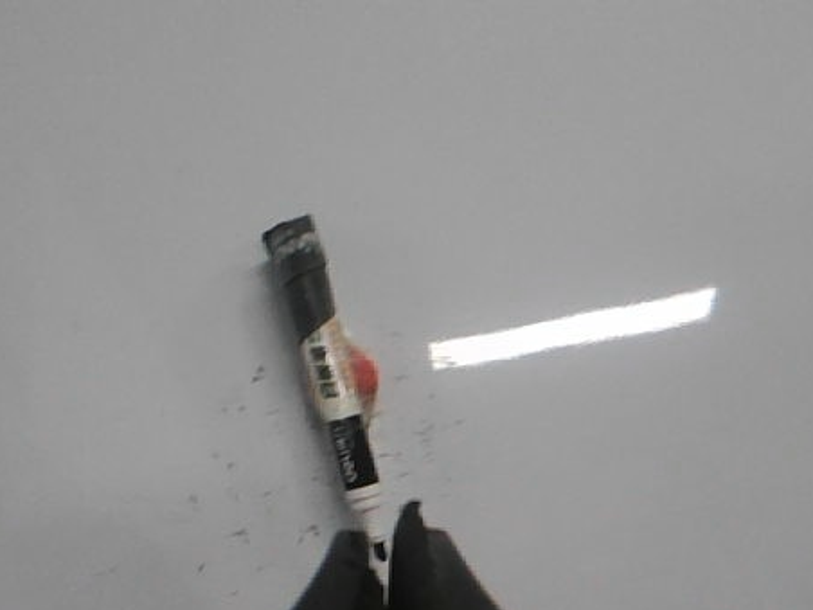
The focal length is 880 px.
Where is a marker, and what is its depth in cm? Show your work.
Position in the image: (292, 242)
Opposite edges: (314, 397), (357, 383)
Size in the image = √((357 - 314)² + (397 - 383)²) = 45 px
Physical size ≈ 1.7 cm
Depth = focal length × physical size / size in the image = 880 × 1.7 / 45 = 33.2 cm
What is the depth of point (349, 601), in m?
0.10
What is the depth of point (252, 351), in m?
0.36
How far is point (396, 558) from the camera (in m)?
0.12
